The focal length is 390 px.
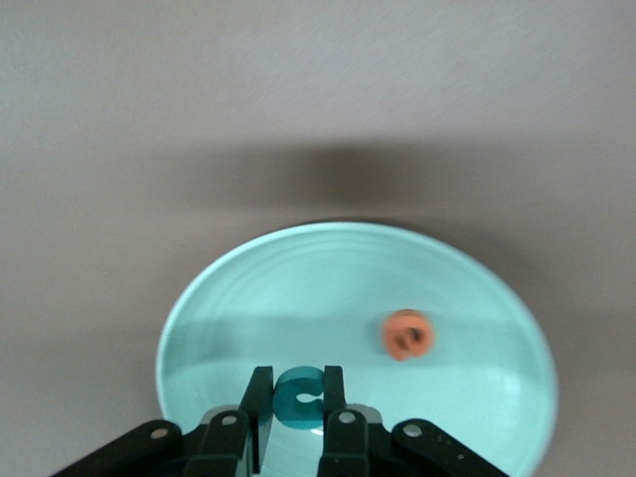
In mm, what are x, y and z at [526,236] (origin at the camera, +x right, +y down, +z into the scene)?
(98, -3, 183)

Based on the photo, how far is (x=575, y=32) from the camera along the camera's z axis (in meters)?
0.155

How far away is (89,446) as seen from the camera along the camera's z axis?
0.260 metres

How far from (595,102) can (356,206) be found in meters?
0.111

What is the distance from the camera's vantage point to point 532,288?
0.627ft

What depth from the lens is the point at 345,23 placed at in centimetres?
16.2

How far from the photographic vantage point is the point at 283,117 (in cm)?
17.7

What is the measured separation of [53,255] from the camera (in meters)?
0.214

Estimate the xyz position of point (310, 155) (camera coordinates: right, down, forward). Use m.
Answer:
(-0.005, -0.041, 0.182)

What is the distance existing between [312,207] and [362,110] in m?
0.050

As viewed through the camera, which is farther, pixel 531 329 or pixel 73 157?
pixel 73 157

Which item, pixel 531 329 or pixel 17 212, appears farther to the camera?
pixel 17 212

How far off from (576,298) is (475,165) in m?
0.086

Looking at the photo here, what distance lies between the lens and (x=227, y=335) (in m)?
0.210

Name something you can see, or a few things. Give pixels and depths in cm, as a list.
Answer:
- green plate (248, 297): 20.1 cm

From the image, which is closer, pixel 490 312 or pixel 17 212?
pixel 490 312

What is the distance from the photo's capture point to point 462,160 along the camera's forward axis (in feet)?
0.575

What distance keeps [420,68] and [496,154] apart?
0.168ft
